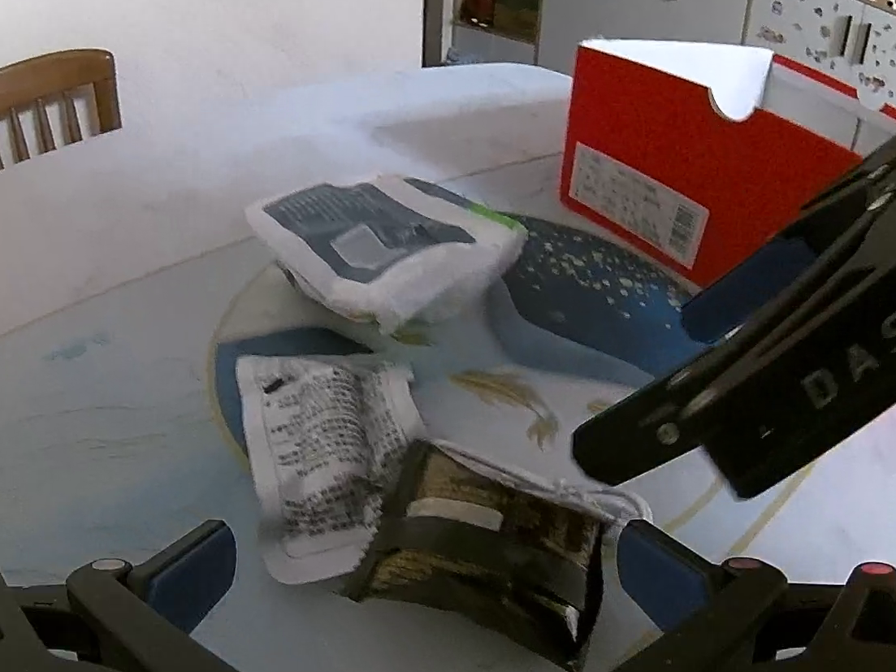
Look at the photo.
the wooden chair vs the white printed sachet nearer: white printed sachet
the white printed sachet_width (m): 0.050
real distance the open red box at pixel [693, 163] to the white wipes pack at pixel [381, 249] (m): 0.171
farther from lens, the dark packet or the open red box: open red box
